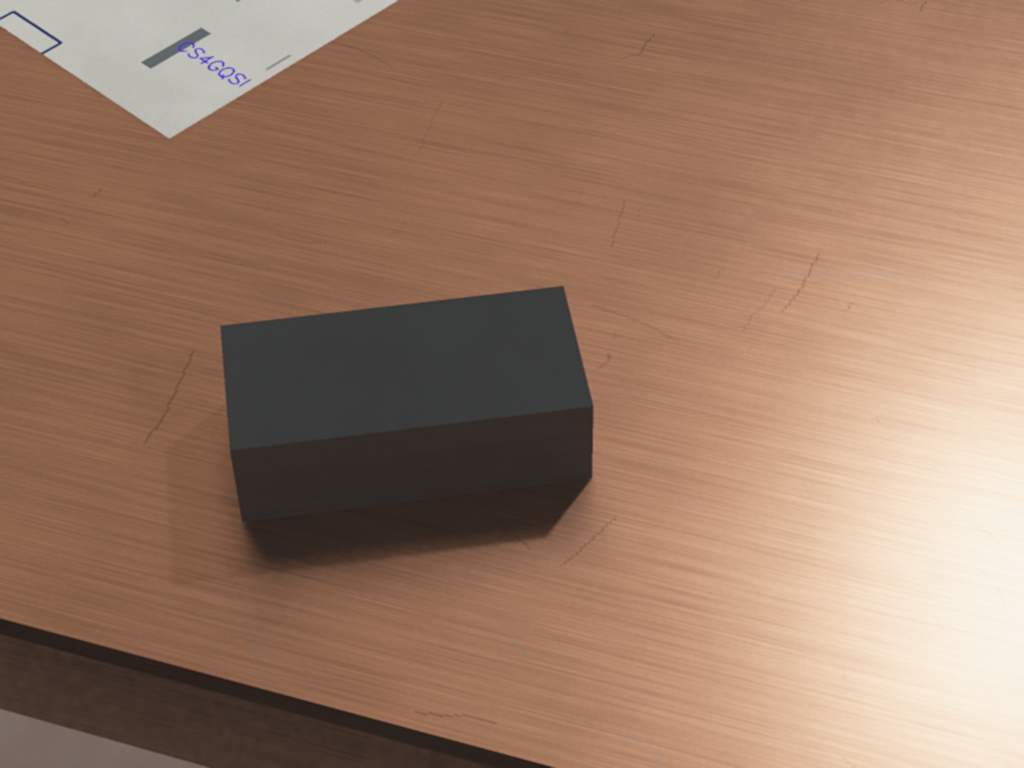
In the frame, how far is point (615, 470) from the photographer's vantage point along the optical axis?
40.2cm

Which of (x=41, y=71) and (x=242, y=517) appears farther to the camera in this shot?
(x=41, y=71)

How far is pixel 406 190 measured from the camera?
461 mm

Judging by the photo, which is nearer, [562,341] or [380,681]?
[380,681]

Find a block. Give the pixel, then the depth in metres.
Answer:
[405, 403], 0.387 metres

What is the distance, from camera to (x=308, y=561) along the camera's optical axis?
1.271ft

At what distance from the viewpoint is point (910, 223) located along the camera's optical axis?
0.451 metres

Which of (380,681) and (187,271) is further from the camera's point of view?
(187,271)

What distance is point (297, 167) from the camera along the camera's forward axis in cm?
46.7

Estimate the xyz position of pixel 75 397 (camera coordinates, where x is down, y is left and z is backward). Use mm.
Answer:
(3, 88, -418)

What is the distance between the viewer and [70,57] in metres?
0.497

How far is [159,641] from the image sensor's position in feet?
1.230

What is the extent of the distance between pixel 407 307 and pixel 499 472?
3.8cm

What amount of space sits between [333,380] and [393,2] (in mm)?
151

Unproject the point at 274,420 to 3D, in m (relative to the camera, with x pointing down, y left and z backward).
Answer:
(0.007, 0.044, -0.385)

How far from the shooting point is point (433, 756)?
36.1 cm

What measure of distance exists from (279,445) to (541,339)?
2.18 inches
